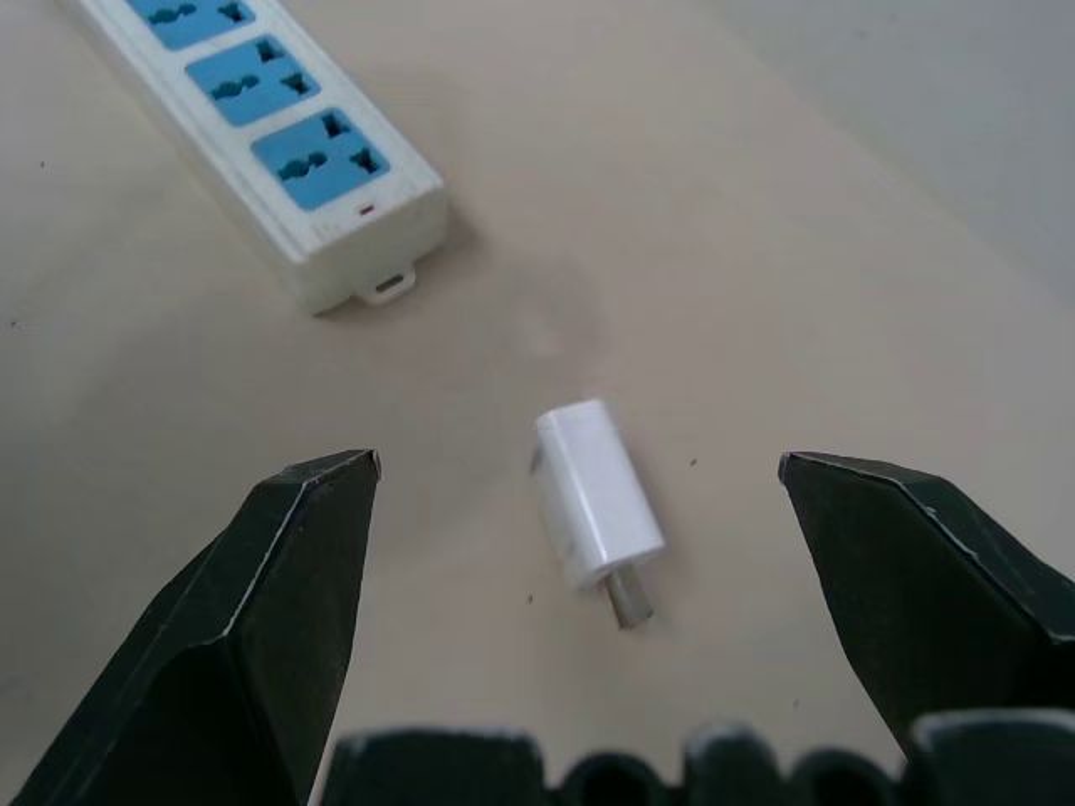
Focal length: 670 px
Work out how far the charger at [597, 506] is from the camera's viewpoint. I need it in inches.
6.9
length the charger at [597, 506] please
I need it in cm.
6.4
